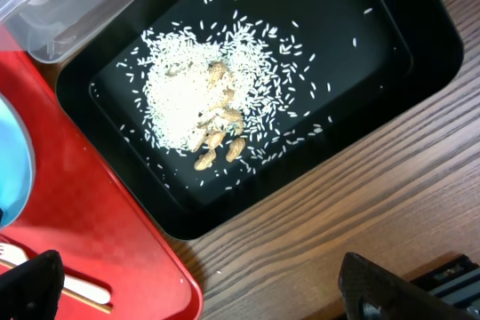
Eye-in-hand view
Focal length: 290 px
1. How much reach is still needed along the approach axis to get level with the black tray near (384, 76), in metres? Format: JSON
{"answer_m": 0.182}
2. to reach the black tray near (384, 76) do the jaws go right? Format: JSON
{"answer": true}
